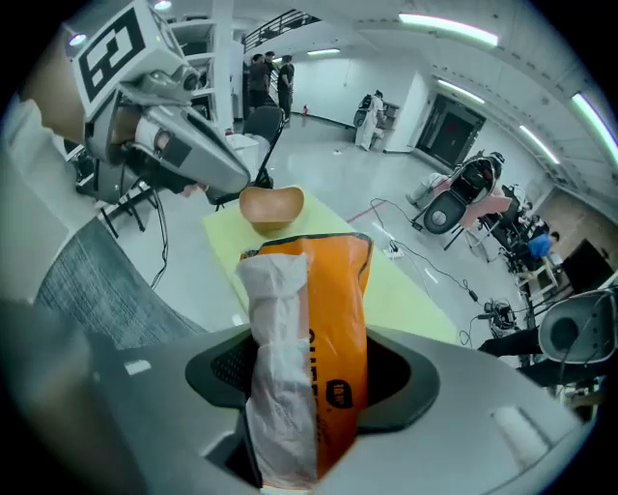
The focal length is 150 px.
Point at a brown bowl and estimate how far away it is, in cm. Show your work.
Position in the image: (268, 210)
Opposite edges: (240, 209), (301, 209)
Size in pixels = 301 - 240 = 61 px
Actual size ≈ 22.2 cm
Distance from the camera = focal length · actual size / size in pixels = 150 · 22.2 / 61 = 54.6 cm
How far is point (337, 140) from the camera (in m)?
3.088
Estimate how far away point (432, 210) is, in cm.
112.9
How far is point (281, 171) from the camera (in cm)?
172.7
